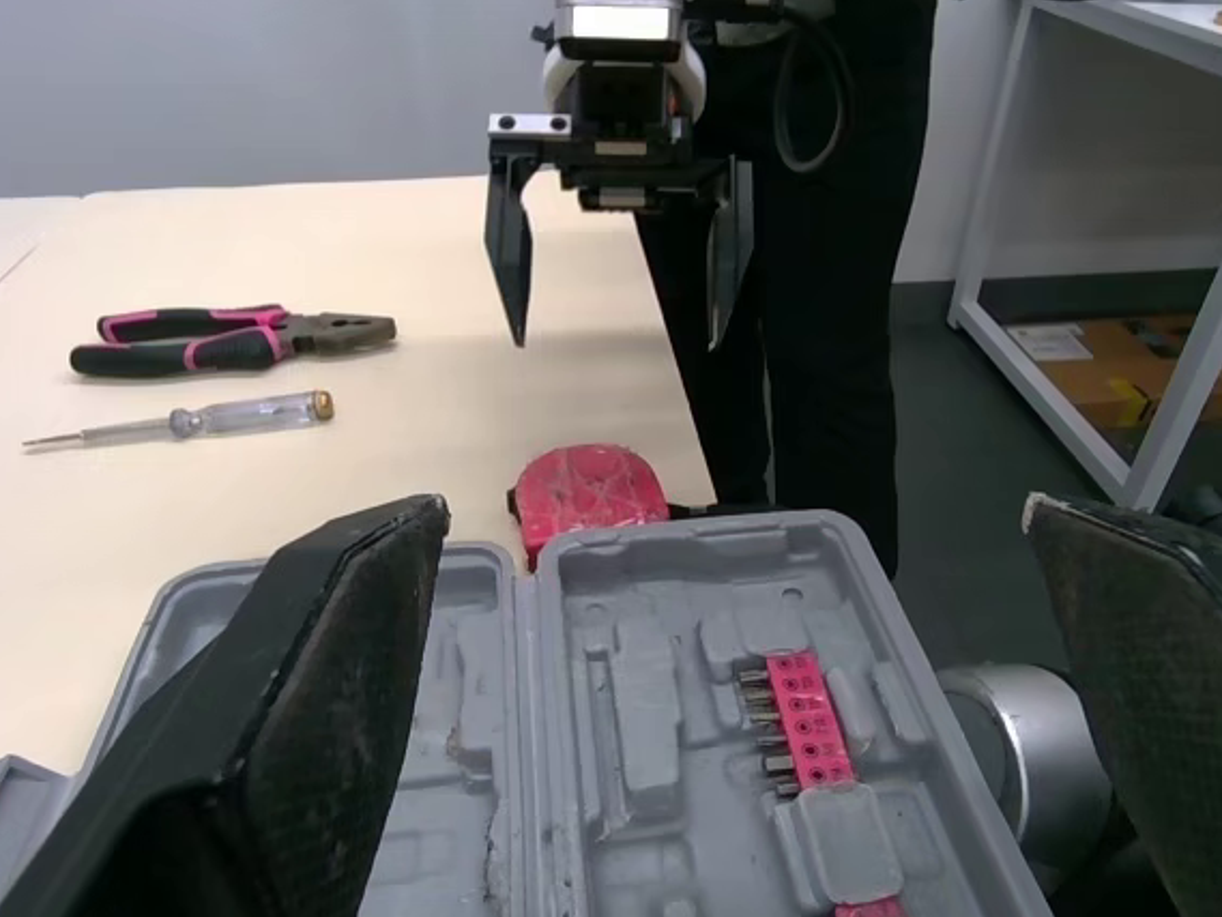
Input: How far does the pliers extend at its longest?
Output: close to 5.9 inches
Input: Tell me how far into the scene the pliers sits, measured from the camera.
Output: About 17.5 inches from the camera.
